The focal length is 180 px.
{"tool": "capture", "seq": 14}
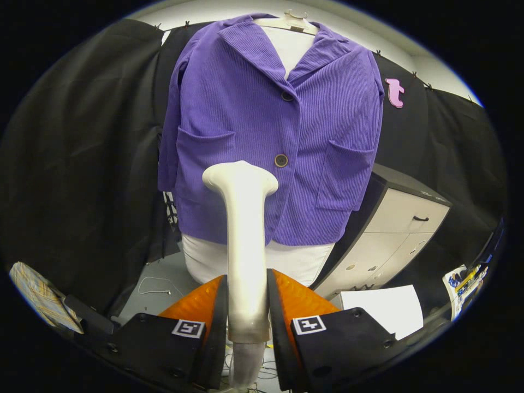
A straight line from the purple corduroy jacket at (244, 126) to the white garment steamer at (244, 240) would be 22.5 cm long.
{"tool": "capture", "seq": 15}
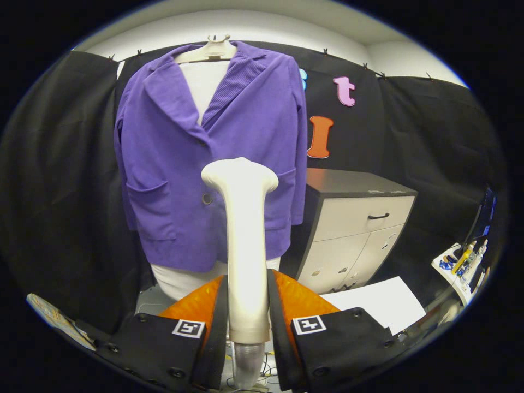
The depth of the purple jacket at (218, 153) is 32.7 cm.
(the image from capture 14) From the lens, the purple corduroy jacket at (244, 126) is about 27.5 cm away.
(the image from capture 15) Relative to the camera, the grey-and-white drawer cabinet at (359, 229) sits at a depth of 52.2 cm.
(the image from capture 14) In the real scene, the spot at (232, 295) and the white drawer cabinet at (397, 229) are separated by 56.4 cm, point to point.
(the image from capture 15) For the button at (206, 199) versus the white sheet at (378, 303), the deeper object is the white sheet.
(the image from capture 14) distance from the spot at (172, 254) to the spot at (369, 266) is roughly 143.9 cm
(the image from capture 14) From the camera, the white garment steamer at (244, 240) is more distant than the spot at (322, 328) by 7.8 cm.
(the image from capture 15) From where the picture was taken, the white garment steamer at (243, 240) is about 13.3 cm away.
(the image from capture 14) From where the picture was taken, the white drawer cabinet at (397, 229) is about 43.7 cm away.
